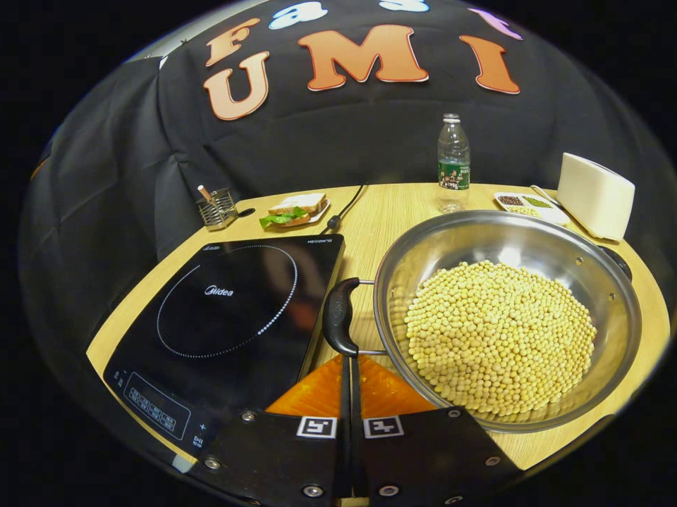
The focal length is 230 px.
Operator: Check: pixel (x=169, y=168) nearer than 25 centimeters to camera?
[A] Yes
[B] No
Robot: [B] No
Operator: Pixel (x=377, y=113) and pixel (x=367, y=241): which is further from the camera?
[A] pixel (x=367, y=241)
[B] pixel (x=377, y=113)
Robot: [B] pixel (x=377, y=113)
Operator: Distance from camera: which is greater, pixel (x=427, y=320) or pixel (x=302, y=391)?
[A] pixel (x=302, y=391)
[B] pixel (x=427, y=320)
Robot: [B] pixel (x=427, y=320)
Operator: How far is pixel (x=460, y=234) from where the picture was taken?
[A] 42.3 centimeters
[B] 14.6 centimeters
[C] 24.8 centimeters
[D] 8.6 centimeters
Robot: [C] 24.8 centimeters
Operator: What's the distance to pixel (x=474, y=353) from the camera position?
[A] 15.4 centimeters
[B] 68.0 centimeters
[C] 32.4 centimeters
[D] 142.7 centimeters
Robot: [A] 15.4 centimeters
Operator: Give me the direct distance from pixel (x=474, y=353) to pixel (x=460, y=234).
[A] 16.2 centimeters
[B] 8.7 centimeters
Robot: [A] 16.2 centimeters
